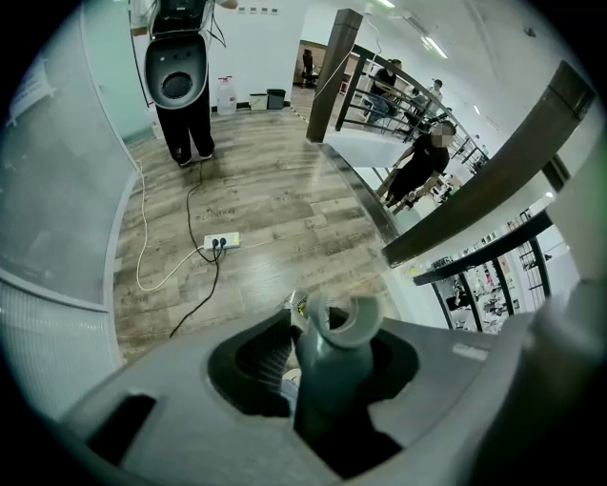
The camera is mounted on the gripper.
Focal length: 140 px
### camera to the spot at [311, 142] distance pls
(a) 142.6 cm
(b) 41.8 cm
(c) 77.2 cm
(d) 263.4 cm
a

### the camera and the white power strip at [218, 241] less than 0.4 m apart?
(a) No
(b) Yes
a

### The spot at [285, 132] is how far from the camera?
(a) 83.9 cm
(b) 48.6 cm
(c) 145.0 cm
c

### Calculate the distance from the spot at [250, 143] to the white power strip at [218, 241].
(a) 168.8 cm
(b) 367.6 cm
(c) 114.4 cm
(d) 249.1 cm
c

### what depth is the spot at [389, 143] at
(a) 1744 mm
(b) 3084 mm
a

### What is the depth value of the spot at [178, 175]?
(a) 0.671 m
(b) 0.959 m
b

